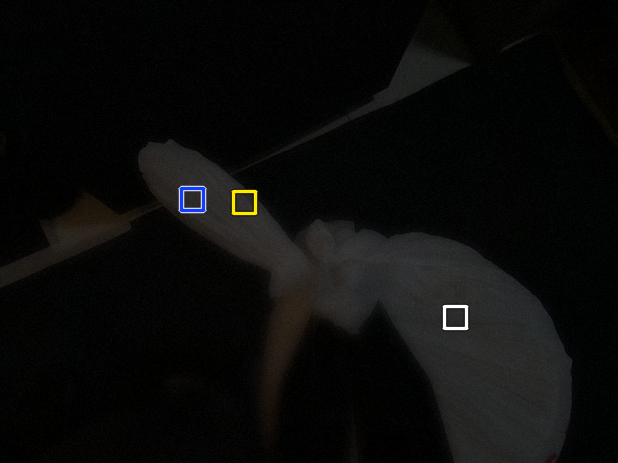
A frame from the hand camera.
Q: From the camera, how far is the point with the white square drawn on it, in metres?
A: The camera is 0.130 m from the point with the white square drawn on it.
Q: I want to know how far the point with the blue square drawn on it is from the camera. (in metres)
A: Roughly 0.107 m from the viewpoint.
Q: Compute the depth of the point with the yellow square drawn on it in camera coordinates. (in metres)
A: Somewhere near 0.110 m.
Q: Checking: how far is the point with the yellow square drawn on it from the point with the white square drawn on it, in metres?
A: It's about 0.080 m.
